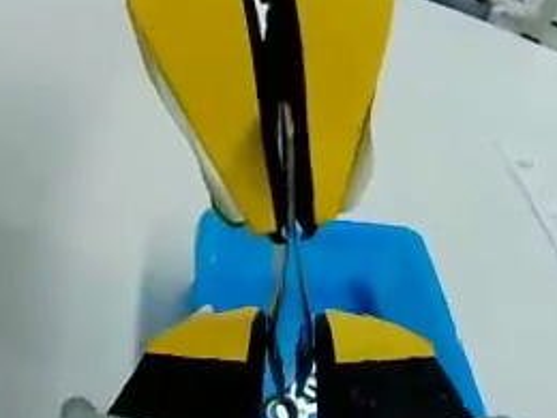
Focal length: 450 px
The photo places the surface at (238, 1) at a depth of 0.072 m.
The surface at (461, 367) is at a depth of 0.194 m.
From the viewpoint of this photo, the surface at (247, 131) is 0.074 m away.
